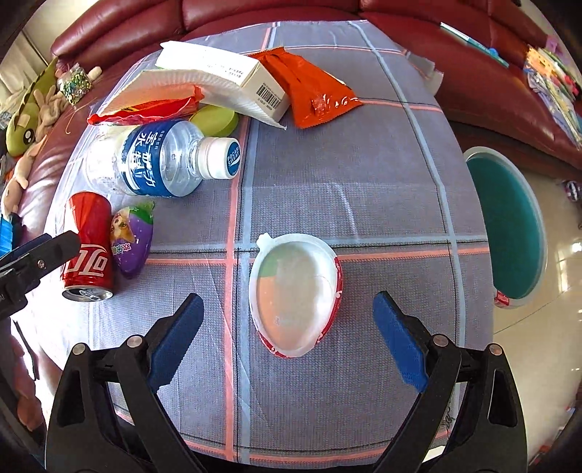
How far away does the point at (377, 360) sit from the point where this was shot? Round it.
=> 0.12 metres.
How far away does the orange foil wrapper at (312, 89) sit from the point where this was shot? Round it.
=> 0.17 metres.
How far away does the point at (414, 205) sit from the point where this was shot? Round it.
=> 0.15 metres.
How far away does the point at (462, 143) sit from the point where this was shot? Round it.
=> 0.49 metres.
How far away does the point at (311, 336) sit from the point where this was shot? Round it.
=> 0.11 metres.
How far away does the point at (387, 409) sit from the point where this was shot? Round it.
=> 0.11 metres.
